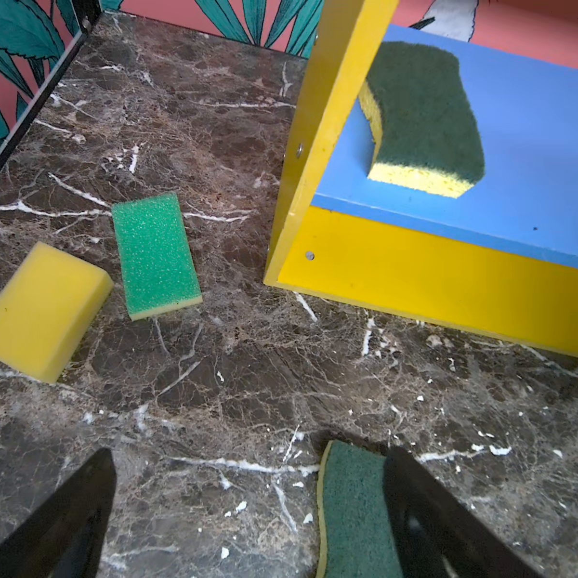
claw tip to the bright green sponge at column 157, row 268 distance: 24 centimeters
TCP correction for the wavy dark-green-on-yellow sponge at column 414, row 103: 12 centimeters to the right / 9 centimeters up
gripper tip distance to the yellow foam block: 25 centimeters
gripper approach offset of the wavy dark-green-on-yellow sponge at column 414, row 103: 18 centimeters
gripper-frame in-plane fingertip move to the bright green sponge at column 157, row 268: 8 centimeters to the left / 4 centimeters down
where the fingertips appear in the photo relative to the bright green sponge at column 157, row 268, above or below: below
